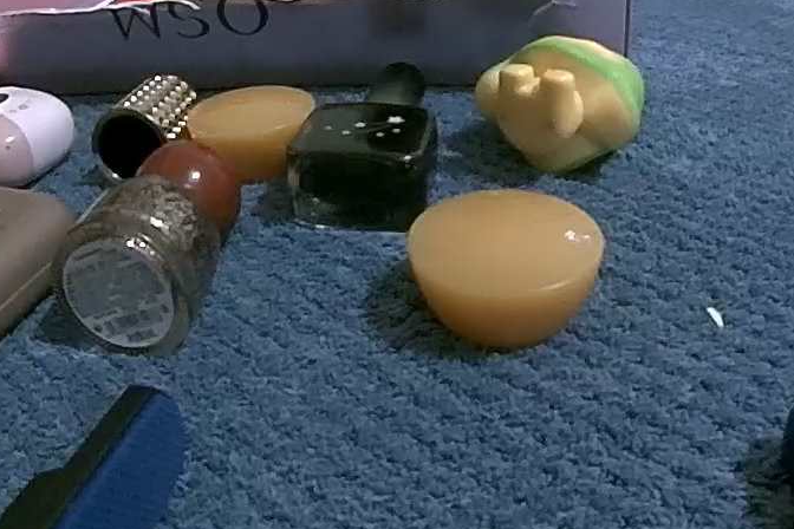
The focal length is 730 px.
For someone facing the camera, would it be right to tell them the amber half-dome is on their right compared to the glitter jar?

no

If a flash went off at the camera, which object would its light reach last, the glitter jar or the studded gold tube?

the studded gold tube

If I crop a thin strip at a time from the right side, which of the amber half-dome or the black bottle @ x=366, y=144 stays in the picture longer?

the black bottle

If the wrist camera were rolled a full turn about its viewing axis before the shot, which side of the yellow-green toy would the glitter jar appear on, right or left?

left

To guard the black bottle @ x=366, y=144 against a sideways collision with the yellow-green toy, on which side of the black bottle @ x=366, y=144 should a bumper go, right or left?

right

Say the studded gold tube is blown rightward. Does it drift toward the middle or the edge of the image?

the middle

